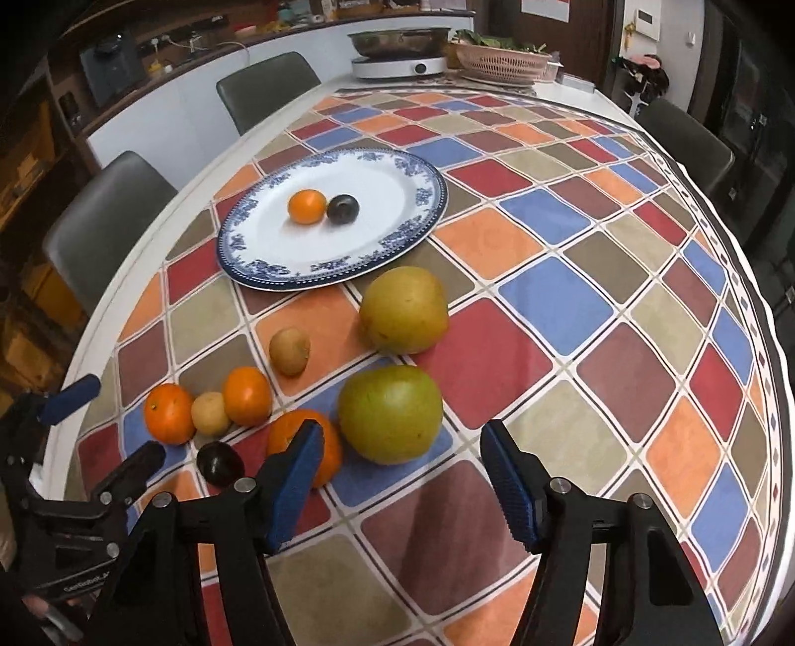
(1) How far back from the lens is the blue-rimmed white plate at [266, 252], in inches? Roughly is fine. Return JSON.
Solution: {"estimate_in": 9}
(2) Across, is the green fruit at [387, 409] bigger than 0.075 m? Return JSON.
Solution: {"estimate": false}
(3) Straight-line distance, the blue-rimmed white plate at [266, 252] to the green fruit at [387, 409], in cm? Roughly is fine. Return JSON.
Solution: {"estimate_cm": 19}
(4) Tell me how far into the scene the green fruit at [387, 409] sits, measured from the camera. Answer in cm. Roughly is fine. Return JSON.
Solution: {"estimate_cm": 12}
